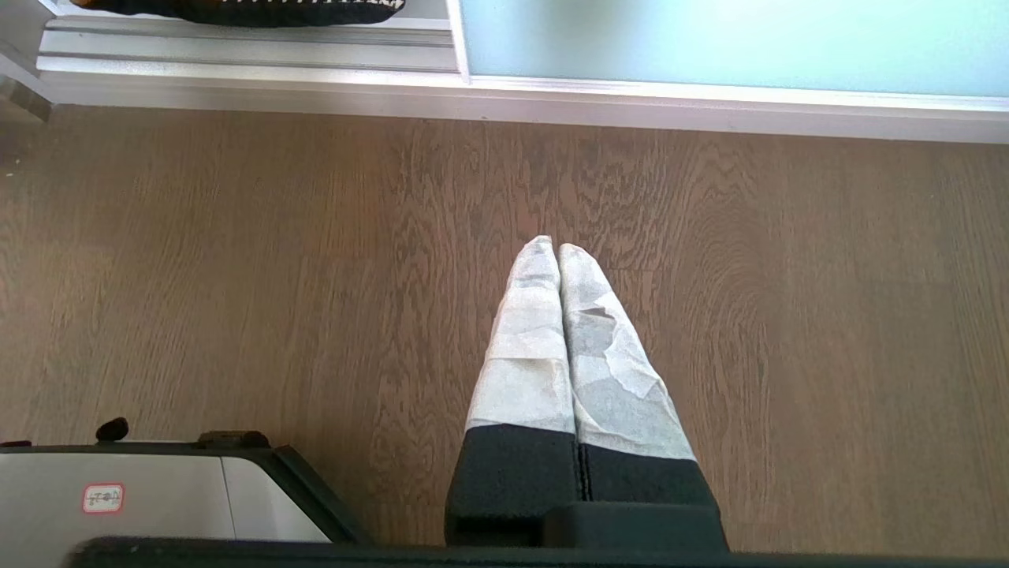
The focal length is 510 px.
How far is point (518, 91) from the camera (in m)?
0.713
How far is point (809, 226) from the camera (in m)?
0.734
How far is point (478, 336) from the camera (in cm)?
70.0
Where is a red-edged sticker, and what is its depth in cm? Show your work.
Location: (103, 494)
Opposite edges: (83, 498), (123, 498)
Size in the image = 123 - 83 = 40 px
Real size ≈ 3.2 cm
Depth = focal length * real size / size in the image = 510 * 3.2 / 40 = 40.8 cm
